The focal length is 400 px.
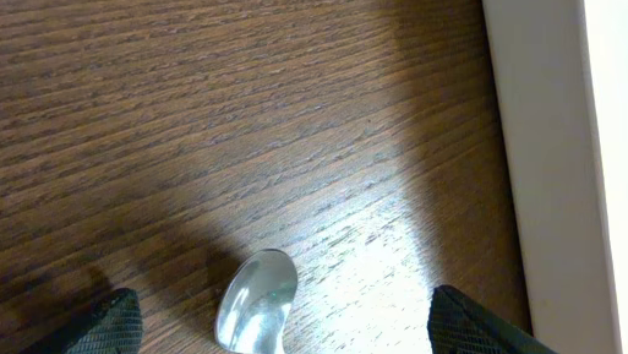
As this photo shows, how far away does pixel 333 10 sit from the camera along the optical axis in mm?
132

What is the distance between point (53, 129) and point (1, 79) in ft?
0.046

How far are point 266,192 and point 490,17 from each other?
0.438ft

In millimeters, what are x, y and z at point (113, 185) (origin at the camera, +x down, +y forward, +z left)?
(2, 93, 49)

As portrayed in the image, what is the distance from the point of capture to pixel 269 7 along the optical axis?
117 millimetres

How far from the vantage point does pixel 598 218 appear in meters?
0.157

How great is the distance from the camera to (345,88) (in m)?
0.138

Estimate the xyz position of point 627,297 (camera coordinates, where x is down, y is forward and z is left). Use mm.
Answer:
(47, 165, -123)

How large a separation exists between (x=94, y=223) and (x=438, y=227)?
0.134 meters

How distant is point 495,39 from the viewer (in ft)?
0.595

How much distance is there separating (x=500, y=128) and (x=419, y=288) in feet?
0.298

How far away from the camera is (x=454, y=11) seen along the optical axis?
0.173 metres

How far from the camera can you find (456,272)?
0.602ft

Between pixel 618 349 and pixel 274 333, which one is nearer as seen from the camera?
pixel 274 333

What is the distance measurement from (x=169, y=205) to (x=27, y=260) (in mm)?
33

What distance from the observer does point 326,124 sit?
0.436 feet

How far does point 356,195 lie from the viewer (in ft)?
0.470

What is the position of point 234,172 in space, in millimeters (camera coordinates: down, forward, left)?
(-1, 113, 23)

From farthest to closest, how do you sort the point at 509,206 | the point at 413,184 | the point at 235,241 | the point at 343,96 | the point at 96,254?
the point at 509,206 → the point at 413,184 → the point at 343,96 → the point at 235,241 → the point at 96,254

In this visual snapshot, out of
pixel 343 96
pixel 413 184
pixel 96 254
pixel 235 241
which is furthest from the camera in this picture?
pixel 413 184

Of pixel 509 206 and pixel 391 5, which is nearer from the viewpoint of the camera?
pixel 391 5

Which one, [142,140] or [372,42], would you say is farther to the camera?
[372,42]

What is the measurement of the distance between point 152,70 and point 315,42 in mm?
54
